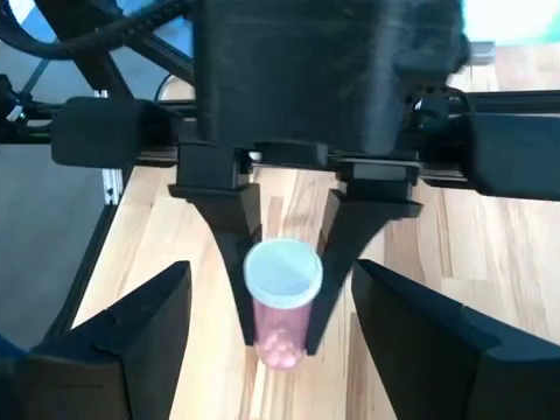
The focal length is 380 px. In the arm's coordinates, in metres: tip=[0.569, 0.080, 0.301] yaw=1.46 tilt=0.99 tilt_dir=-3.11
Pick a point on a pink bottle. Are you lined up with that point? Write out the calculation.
Pink bottle: pixel (282, 260)
Where the gripper would land if it went straight down: (285, 297)
Gap right in the picture: about 0.000 m
Gap up in the picture: about 0.013 m
Picture right, in the arm's axes = (cos(yaw), sin(yaw)) = (cos(1.46), sin(1.46)) = (0.111, 0.994)
Picture up, in the arm's axes = (-sin(yaw), cos(yaw)) = (-0.994, 0.111)
Move = gap right * picture right + gap up * picture up = 0.000 * (0.111, 0.994) + 0.013 * (-0.994, 0.111) = (-0.013, 0.001) m
Target = tip + move = (0.569, 0.080) + (-0.013, 0.001) = (0.556, 0.081) m
Distance to move = sqrt((-0.013)^2 + 0.001^2) = 0.013 m
Lined up (within 0.02 m)? 0.013 < 0.02, so yes
